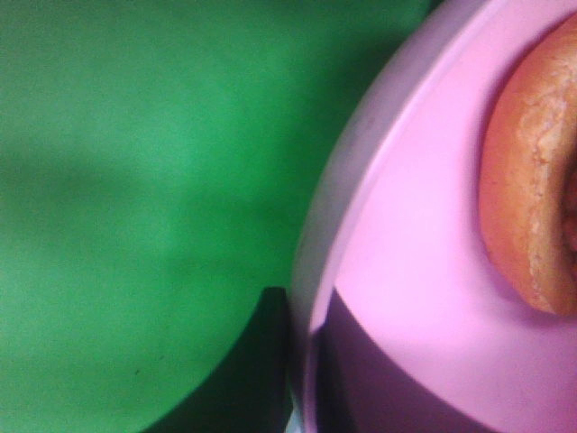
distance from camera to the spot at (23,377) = 163mm.
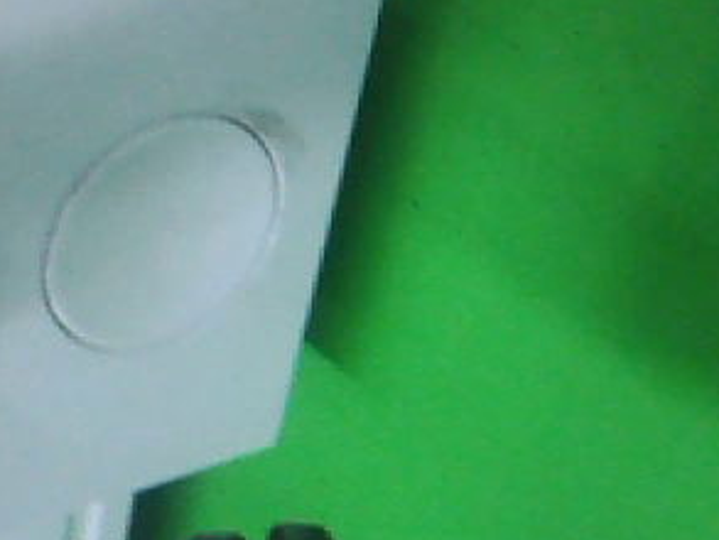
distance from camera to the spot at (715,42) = 140mm.
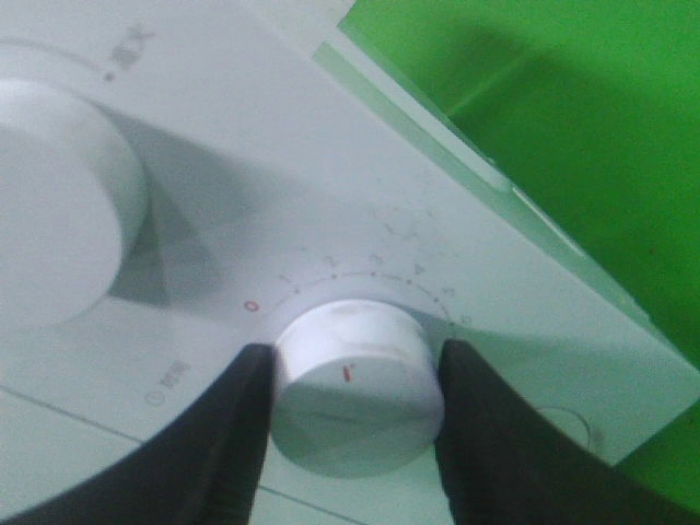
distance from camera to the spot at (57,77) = 90mm.
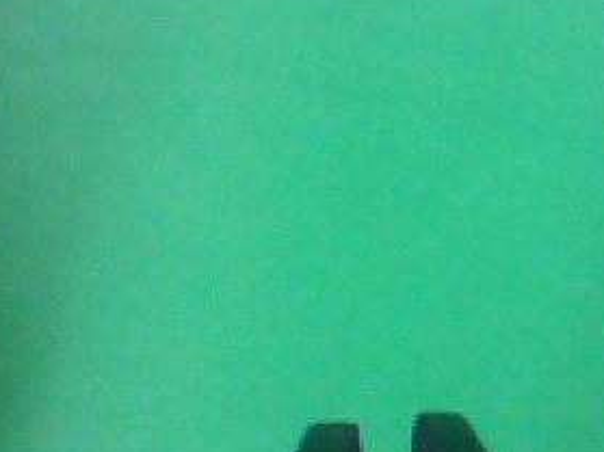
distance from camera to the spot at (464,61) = 222mm.
